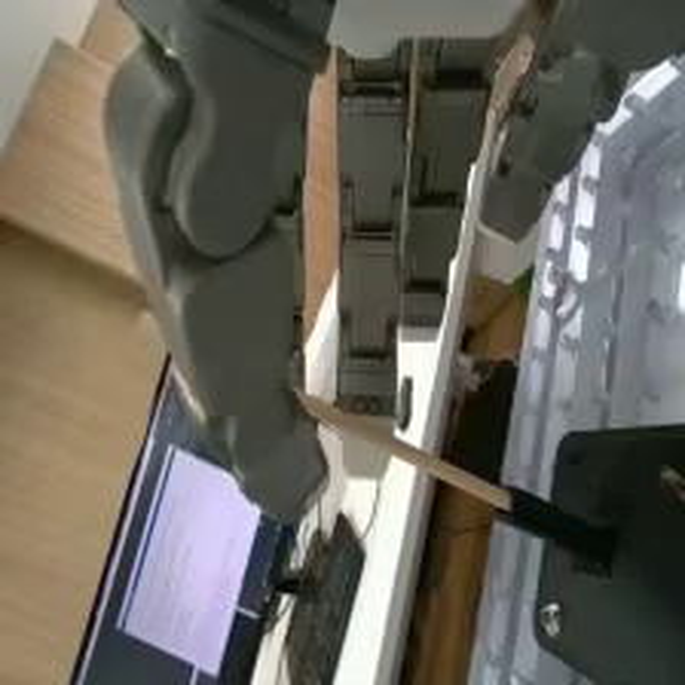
Of the black plate at (631, 487) and pixel (87, 325), which one is farther from the camera?
Pixel (87, 325).
How far back from the lens is pixel (25, 316)? [centimeters] Round it.
231 cm.
How far does pixel (105, 509) lie from the point of view of this shot? [centimeters] Round it.
226 cm.
Can you tell if pixel (181, 414) is closer to the camera than pixel (368, 536)?
No.
Does the camera see pixel (527, 542) from a shorter distance than pixel (236, 585)?
Yes.
Estimate how far pixel (87, 325) lies from the black plate at (631, 487) in the physical scene. [centimeters] Round it.
273 cm.
